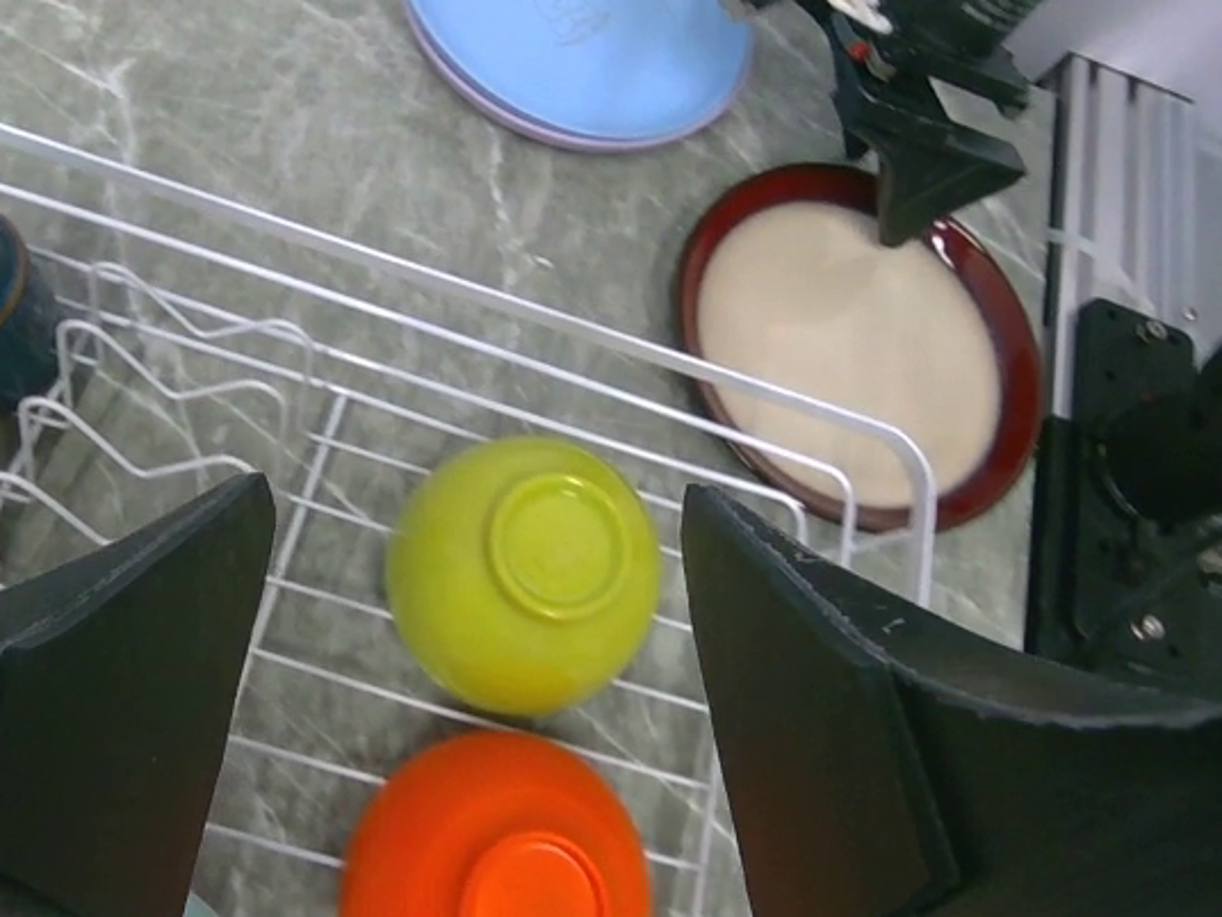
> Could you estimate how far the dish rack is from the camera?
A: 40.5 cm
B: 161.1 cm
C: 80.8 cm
A: 40.5 cm
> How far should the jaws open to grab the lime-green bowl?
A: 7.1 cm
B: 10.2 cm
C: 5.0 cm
B: 10.2 cm
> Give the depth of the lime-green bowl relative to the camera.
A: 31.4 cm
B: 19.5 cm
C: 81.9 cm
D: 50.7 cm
A: 31.4 cm
